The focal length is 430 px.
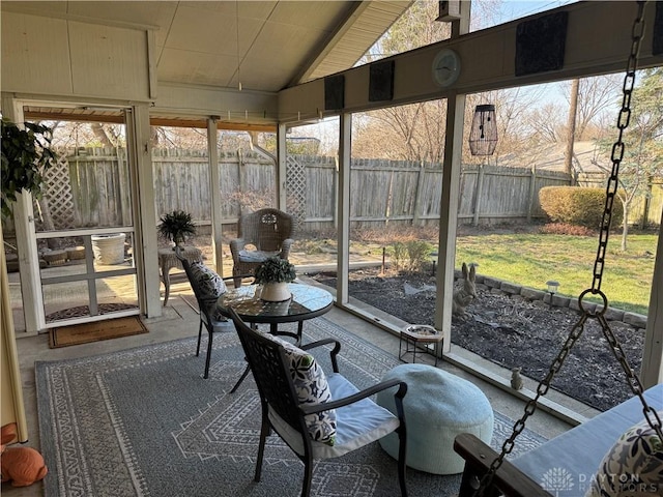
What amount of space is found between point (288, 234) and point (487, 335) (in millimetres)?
2569

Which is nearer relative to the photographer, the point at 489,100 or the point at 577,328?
the point at 577,328

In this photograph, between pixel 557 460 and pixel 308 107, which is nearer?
pixel 557 460

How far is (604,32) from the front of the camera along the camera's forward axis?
2207 millimetres

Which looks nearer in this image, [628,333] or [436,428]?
[436,428]

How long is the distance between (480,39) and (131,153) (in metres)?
3.17

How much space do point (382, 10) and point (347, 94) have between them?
77cm

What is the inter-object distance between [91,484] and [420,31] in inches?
157

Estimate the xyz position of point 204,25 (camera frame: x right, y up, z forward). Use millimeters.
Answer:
(-1141, 2007, 3889)

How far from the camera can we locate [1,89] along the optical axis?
3455 mm

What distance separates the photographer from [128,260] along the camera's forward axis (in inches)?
170

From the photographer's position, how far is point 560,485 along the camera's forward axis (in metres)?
1.36

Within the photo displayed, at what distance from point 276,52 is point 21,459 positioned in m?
4.02

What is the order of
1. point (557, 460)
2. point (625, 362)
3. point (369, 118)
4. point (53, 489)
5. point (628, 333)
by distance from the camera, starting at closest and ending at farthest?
point (625, 362)
point (557, 460)
point (53, 489)
point (628, 333)
point (369, 118)

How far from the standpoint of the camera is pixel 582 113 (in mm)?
2619

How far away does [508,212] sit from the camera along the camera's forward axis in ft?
10.8

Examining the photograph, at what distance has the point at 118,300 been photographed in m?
4.40

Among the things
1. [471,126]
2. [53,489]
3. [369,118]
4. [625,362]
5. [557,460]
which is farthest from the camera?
[369,118]

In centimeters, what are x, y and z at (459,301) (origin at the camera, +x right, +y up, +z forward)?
(107, -44, 360)

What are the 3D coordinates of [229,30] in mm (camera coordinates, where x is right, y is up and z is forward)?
(-949, 2028, 4023)

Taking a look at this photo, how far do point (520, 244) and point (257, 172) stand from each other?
381cm

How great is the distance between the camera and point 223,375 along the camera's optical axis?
314 centimetres

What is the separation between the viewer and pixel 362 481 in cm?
210
